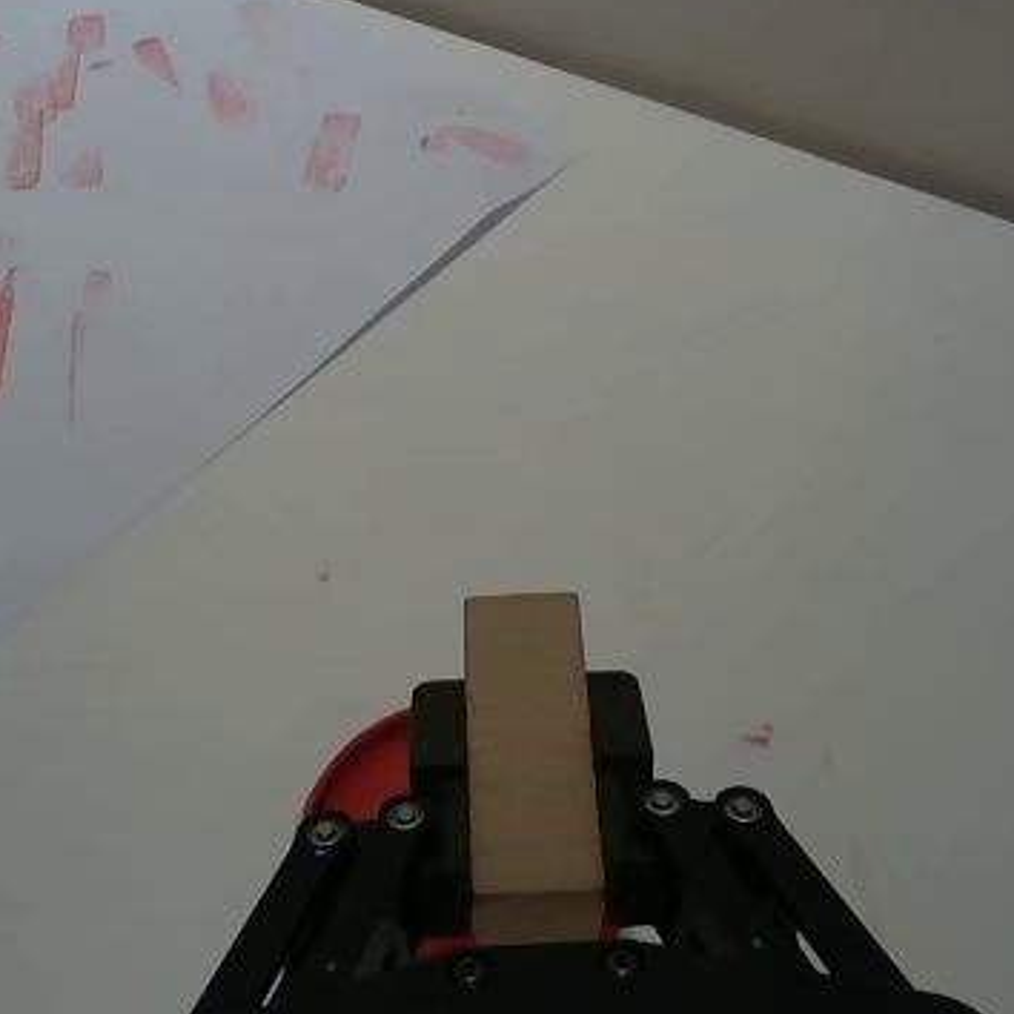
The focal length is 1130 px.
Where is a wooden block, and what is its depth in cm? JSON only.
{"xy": [539, 872], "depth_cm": 14.1}
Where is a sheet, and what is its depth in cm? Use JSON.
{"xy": [70, 236], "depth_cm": 32.5}
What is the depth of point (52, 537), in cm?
26.1
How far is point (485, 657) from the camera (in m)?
0.161
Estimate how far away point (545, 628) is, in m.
0.164
